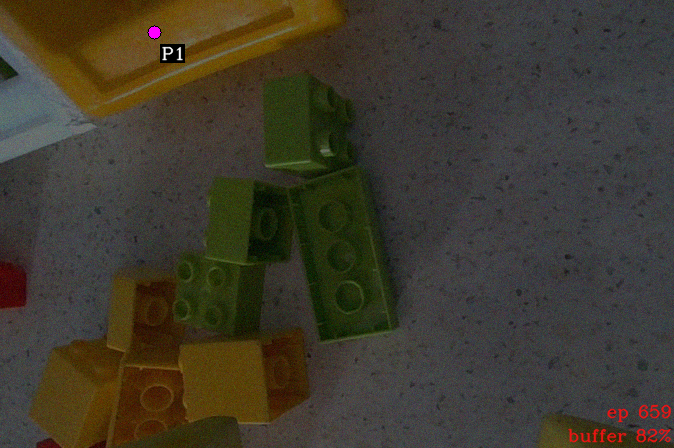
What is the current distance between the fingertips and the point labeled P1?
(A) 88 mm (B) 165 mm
(B) 165 mm
